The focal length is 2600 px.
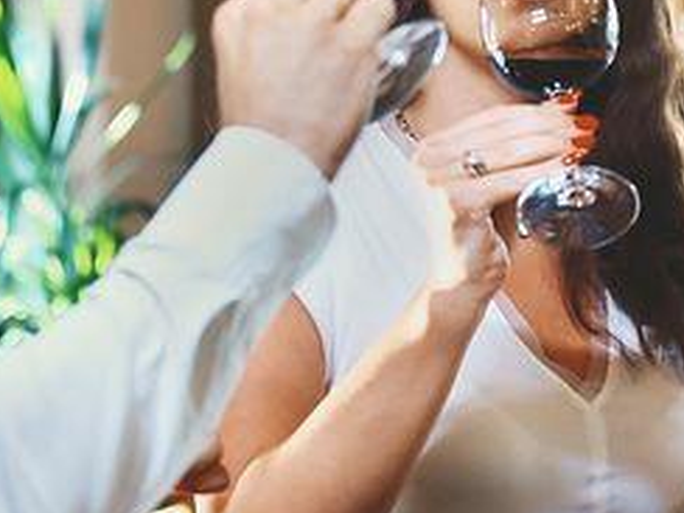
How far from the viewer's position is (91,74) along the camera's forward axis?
293 centimetres

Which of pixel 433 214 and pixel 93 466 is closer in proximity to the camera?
pixel 93 466

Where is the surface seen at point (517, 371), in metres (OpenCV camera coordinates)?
(0.12, 0.08, 1.82)

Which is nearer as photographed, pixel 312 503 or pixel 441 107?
pixel 312 503

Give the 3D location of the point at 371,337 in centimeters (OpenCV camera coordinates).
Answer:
(2, 6, 179)

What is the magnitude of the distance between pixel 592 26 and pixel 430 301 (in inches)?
8.3

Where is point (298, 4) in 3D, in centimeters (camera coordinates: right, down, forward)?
(-2, -13, 136)

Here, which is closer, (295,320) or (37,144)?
(295,320)

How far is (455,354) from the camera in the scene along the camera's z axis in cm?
171

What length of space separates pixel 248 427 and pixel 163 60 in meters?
2.05

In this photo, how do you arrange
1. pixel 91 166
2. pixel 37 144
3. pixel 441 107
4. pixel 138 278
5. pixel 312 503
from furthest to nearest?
pixel 91 166 > pixel 37 144 > pixel 441 107 > pixel 312 503 > pixel 138 278

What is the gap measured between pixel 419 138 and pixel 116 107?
1746 mm

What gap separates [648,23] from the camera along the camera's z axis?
2.10 metres

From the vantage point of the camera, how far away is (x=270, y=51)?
1.36 metres

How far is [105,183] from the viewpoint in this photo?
11.6 ft

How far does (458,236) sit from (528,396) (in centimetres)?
14

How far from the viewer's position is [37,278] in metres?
2.50

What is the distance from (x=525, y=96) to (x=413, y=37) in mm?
543

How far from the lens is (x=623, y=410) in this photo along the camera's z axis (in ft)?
6.14

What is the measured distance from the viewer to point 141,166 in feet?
12.9

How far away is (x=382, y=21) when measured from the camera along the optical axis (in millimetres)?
1362

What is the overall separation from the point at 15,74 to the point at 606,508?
87 centimetres

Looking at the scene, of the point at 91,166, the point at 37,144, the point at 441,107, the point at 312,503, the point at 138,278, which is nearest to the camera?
the point at 138,278
